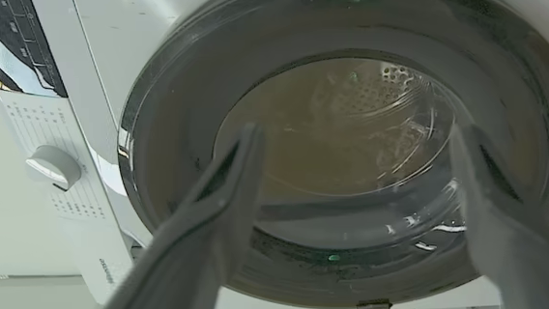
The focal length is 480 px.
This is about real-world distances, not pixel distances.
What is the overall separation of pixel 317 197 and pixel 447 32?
1.056ft

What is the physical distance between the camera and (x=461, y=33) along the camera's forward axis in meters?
0.390

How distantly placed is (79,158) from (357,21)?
36.5 cm

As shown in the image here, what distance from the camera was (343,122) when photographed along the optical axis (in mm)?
577

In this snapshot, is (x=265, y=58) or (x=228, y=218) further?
(x=265, y=58)

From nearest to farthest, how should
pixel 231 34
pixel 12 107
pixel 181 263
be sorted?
pixel 181 263 < pixel 231 34 < pixel 12 107

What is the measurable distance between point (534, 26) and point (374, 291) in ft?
1.348

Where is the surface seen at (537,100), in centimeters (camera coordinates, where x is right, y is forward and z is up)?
(25.2, 42.7, 5.0)

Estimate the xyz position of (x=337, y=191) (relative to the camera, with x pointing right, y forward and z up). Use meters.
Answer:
(0.086, 0.653, -0.051)

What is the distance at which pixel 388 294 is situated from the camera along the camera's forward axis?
0.663 meters

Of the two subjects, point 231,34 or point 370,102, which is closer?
point 231,34

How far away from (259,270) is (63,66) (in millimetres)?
339

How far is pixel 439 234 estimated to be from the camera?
2.025 ft

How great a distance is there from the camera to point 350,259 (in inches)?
25.98

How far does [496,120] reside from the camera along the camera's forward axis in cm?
46.3

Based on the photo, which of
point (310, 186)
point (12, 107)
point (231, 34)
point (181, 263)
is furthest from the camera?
point (310, 186)

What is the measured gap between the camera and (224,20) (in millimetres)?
390

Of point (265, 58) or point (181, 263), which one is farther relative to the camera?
point (265, 58)

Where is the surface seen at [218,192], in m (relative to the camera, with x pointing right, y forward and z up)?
(-0.010, 0.096, -0.007)

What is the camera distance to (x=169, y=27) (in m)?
0.451

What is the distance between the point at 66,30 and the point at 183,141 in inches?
5.85

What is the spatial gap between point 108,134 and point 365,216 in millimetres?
342

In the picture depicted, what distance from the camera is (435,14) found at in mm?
378
